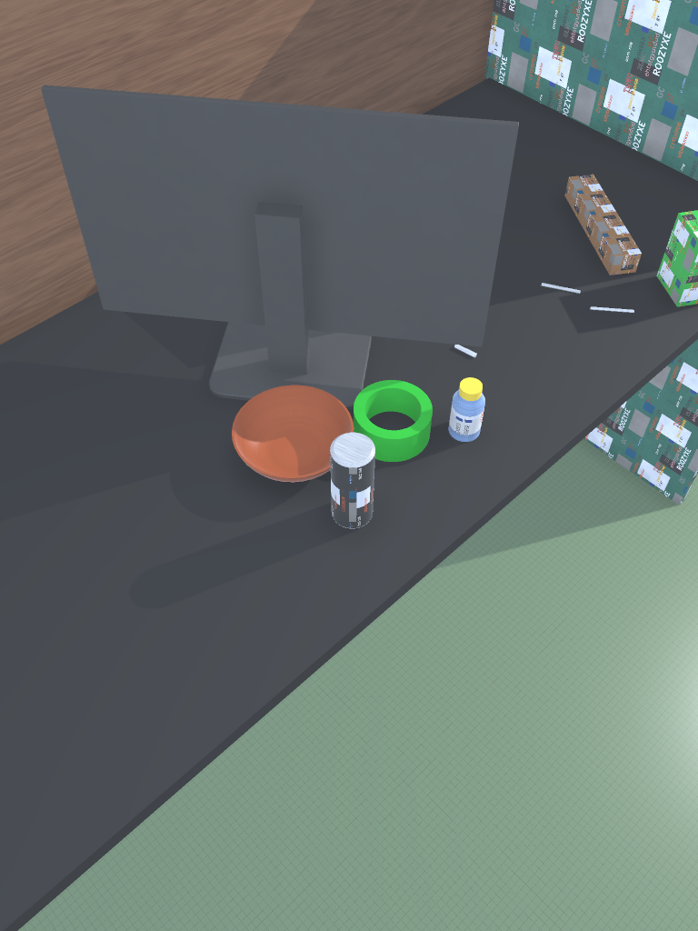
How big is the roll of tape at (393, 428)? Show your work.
True span ≈ 11.5 cm
Edge pixels: (393, 380), (393, 461)
Span in the image = 461 - 380 = 81 px
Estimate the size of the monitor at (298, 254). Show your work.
True span ≈ 53.8 cm
Edge pixels: (84, 238), (493, 270)
Span in the image = √((493 - 84)² + (270 - 238)²) = 410 px
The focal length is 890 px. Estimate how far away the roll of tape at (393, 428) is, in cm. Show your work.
Distance = focal length · true span / span in the image = 890 · 11.5 / 81 = 126.4 cm
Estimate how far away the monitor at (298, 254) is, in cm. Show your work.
Distance = focal length · true span / span in the image = 890 · 53.8 / 410 = 116.8 cm
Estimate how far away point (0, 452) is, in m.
1.213
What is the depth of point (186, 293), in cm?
123.4
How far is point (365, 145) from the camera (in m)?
1.018
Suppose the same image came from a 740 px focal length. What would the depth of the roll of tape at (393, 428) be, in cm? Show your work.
Distance = focal length · true span / span in the image = 740 · 11.5 / 81 = 105.1 cm
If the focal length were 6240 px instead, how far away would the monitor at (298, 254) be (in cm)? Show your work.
Distance = focal length · true span / span in the image = 6240 · 53.8 / 410 = 818.8 cm
